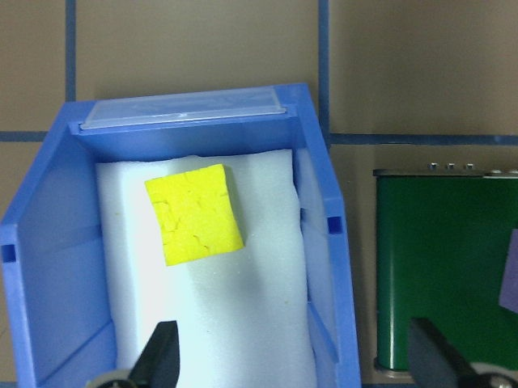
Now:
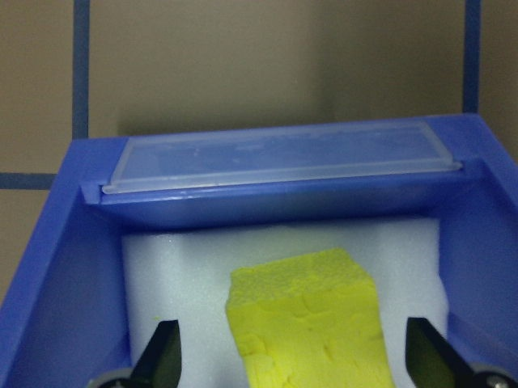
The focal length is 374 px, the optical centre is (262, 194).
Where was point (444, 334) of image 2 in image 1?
[294, 220]
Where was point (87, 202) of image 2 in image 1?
[71, 133]
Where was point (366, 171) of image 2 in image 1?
[231, 114]
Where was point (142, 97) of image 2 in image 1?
[110, 81]
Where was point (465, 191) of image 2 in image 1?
[294, 127]
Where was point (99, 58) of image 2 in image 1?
[83, 57]
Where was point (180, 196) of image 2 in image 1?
[126, 130]
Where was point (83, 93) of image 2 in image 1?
[73, 79]
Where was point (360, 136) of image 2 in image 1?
[233, 96]
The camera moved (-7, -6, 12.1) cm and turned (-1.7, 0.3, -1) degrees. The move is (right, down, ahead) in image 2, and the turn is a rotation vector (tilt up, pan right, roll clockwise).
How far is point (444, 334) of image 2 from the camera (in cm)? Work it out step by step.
In image 1: (294, 220)
Lens distortion: small
Corrected for the turn = (294, 220) rotated by (1.7, -0.3, 1) degrees = (292, 209)
Parallax in x = 292 − 444 = -152 px
Pixels from centre = 292 − 262 = 30 px
Depth = (focal length × move right − pixels from centre × move ahead) / parallax = (374 × (-7) − 30 × 12.1) / (-152) = (-2618 − 363) / (-152) = -2981 / (-152) = 19.6 cm
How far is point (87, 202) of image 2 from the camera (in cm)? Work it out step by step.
In image 1: (71, 133)
Lens distortion: small
Corrected for the turn = (71, 133) rotated by (1.7, -0.3, 1) degrees = (69, 118)
Parallax in y = 118 − 202 = -84 px
Pixels from centre = 118 − 194 = -76 px
Depth = (focal length × move down − pixels from centre × move ahead) / parallax = (374 × (-6) − (-76) × 12.1) / (-84) = (-2244 − (-919.6)) / (-84) = -1324.4 / (-84) = 15.8 cm
